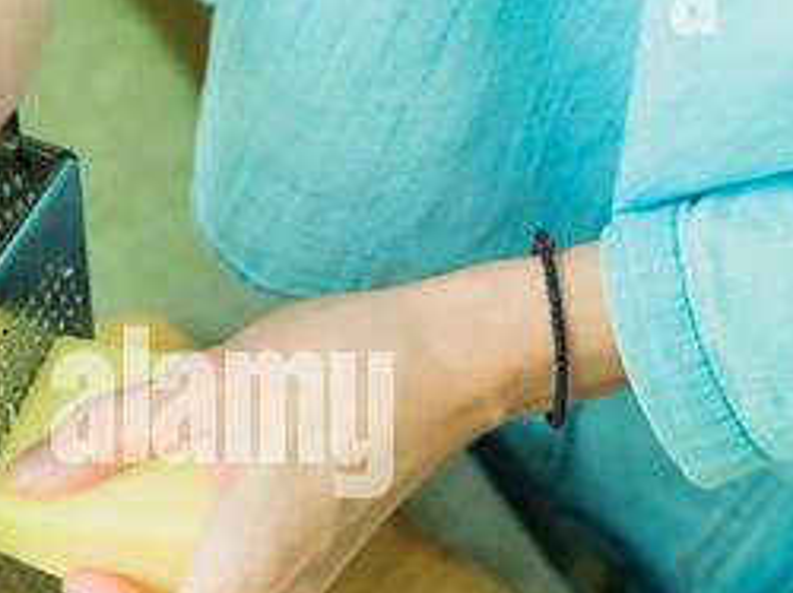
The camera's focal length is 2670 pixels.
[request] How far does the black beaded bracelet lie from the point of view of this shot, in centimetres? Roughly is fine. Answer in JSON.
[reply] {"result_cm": 81}
